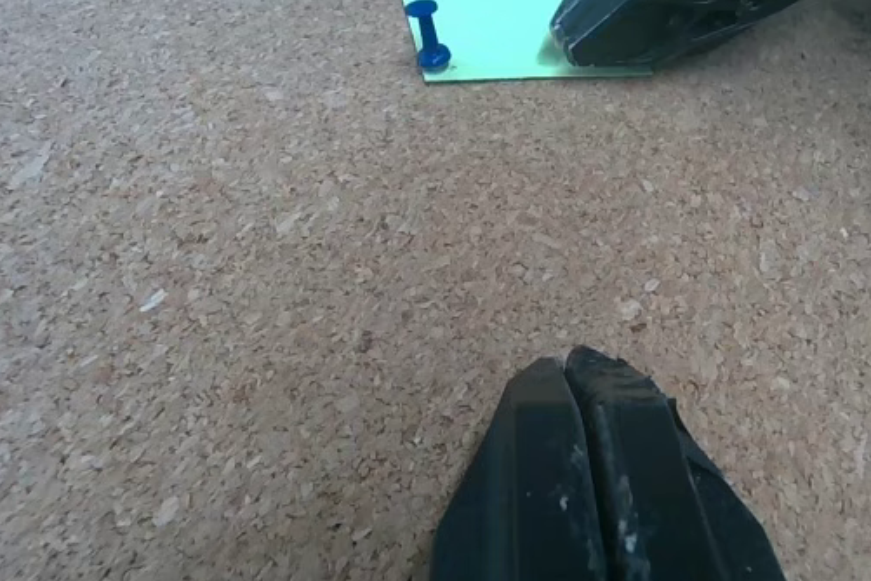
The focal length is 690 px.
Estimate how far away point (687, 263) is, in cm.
12.5
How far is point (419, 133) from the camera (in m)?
0.139
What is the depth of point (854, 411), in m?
0.110
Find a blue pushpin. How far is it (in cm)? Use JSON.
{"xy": [433, 56], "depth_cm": 14.8}
